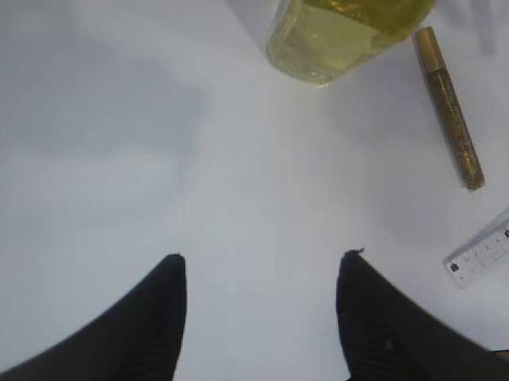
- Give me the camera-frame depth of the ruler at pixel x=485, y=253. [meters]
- 0.319 m.
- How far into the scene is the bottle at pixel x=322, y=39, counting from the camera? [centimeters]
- 19.7 cm.
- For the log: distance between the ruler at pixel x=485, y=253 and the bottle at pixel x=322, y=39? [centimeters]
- 23.5 cm.
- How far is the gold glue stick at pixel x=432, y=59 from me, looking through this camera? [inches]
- 11.6 in.
